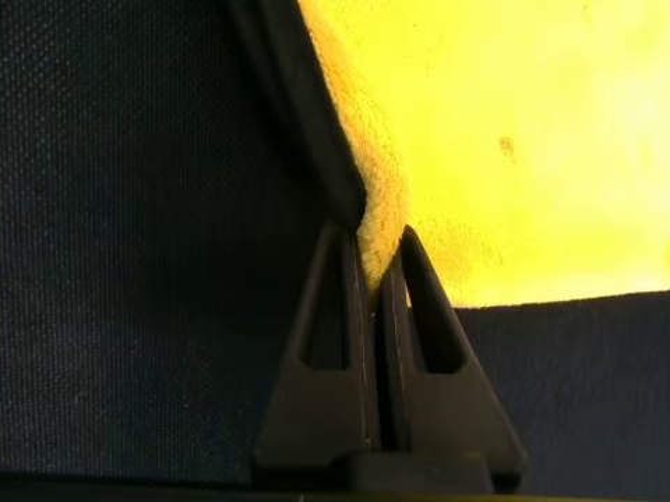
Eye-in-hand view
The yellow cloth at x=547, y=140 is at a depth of 17.7 cm.
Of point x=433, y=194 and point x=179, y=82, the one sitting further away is point x=433, y=194.
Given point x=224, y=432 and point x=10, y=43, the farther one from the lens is point x=224, y=432.
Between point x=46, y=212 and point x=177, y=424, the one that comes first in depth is point x=46, y=212.
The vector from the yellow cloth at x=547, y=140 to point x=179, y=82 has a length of 13.7 cm.
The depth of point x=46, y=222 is 11.8 cm.
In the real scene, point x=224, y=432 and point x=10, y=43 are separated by 12.7 cm, point to point.
